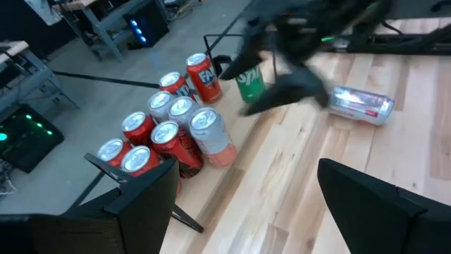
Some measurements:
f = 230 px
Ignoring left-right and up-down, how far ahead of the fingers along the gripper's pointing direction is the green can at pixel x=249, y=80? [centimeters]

44.3 cm from the fingertips.

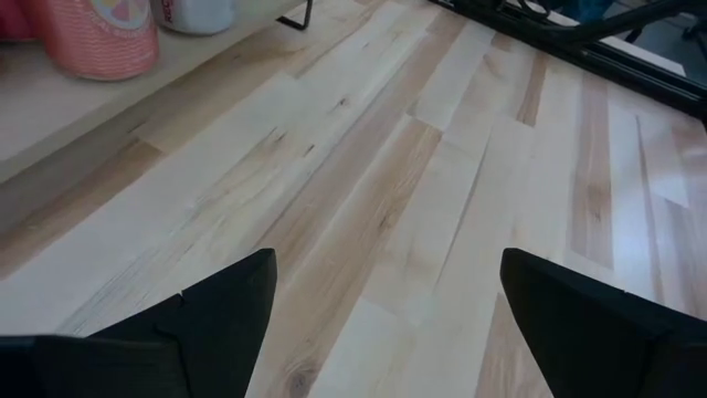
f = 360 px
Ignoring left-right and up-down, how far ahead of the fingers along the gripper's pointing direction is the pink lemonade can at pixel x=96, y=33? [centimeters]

12.9 cm from the fingertips.

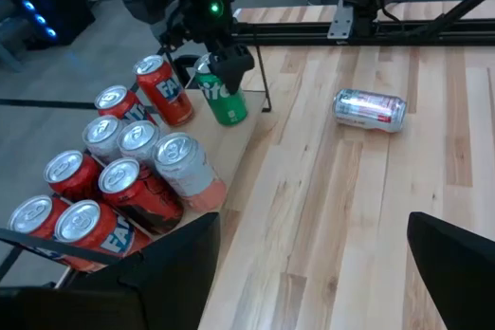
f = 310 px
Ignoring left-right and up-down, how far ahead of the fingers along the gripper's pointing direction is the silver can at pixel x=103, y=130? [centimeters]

34.1 cm from the fingertips.

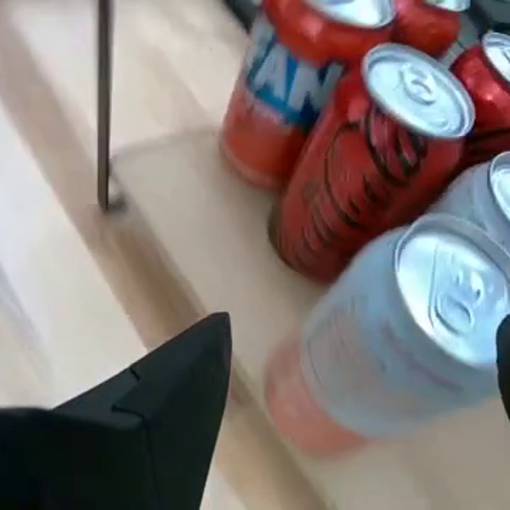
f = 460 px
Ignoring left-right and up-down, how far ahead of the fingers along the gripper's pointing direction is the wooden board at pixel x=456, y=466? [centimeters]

9.7 cm from the fingertips.

